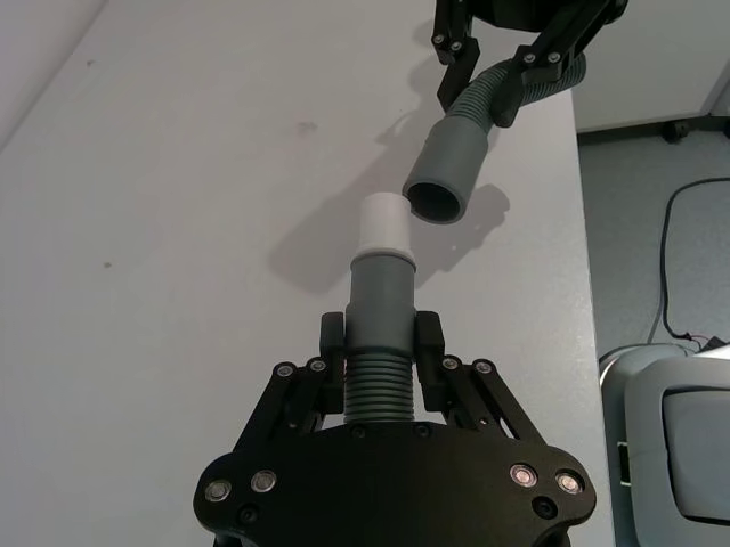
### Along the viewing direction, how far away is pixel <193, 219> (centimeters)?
Its depth is about 35.3 cm.

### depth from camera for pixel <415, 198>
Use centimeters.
It's 19.9 cm away.

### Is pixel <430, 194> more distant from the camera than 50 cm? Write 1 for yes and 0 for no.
0

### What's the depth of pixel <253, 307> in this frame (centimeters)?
Depth: 30.3 cm.

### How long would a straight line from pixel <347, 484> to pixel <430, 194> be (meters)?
It comes to 0.132 m.

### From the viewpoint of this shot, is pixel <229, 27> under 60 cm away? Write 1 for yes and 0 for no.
1

